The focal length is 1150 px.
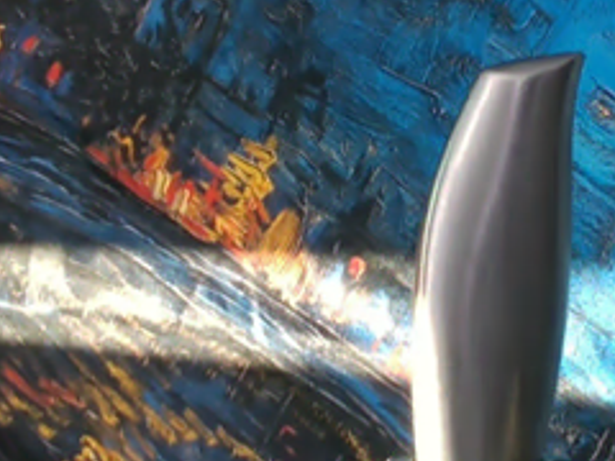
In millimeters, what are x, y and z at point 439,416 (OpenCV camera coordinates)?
(17, 25, 155)

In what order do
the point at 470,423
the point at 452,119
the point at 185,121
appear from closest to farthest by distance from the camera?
1. the point at 470,423
2. the point at 452,119
3. the point at 185,121

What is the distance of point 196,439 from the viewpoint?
0.532m

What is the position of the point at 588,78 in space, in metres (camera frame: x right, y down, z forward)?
(0.100, -0.055, 0.405)

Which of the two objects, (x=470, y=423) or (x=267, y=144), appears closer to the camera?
(x=470, y=423)

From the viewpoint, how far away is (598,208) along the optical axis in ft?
1.331

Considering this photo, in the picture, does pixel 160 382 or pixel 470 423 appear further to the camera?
pixel 160 382

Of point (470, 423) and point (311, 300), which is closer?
point (470, 423)

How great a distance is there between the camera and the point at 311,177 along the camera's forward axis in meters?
0.487

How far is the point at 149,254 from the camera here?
0.545 metres

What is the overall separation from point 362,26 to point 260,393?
0.531 ft

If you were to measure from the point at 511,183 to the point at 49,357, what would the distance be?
461mm

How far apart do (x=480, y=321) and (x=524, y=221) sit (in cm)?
1.5

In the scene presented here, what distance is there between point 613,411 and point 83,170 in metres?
0.284

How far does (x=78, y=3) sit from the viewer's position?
567mm

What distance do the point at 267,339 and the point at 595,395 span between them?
0.501 feet

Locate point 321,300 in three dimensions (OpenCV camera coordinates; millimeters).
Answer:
(6, 29, 485)

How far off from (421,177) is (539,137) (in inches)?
11.62

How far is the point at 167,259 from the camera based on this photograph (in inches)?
21.18

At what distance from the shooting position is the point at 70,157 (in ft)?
1.882

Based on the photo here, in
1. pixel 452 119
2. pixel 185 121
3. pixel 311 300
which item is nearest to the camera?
pixel 452 119

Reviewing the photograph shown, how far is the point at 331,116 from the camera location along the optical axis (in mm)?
479

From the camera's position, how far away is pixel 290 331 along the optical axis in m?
0.496
